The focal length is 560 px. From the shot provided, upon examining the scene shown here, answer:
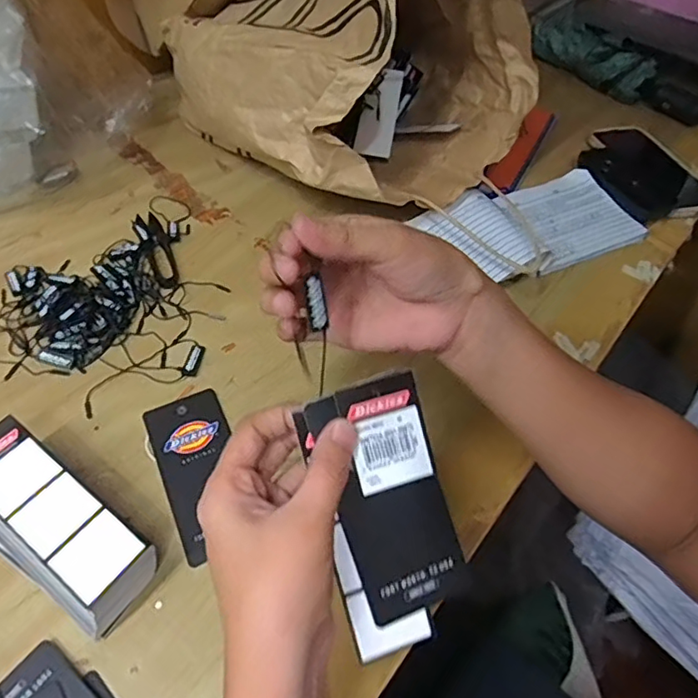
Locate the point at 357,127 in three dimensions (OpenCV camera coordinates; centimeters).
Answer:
(0.9, -23.7, 57.1)

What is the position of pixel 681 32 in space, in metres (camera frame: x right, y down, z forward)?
(0.475, -0.452, 0.751)

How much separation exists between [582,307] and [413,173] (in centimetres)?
20.6

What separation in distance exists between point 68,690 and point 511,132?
1.718 ft

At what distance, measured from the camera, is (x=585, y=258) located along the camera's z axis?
1.718 ft

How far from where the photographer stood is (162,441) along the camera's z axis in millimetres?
379

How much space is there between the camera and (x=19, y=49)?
0.45m

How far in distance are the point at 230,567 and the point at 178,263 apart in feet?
1.01

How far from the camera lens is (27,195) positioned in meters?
0.51

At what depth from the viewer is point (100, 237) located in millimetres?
484

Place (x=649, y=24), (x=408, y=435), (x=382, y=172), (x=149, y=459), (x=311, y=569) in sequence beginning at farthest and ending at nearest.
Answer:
(x=649, y=24), (x=382, y=172), (x=149, y=459), (x=408, y=435), (x=311, y=569)

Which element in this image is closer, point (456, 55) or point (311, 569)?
point (311, 569)

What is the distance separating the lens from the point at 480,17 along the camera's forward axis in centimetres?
48.8

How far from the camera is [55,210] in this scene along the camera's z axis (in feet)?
1.65

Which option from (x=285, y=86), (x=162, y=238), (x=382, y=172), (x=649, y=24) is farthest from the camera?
(x=649, y=24)

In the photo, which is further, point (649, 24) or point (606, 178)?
point (649, 24)

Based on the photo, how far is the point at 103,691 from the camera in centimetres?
29.7

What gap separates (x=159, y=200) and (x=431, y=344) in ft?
1.18

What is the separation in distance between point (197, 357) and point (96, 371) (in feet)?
0.23

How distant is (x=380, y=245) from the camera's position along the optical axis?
0.837 ft

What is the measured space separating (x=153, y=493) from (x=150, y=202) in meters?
0.29

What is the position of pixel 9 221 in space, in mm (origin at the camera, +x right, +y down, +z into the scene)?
(-300, -114, 486)

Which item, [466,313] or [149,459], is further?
[149,459]
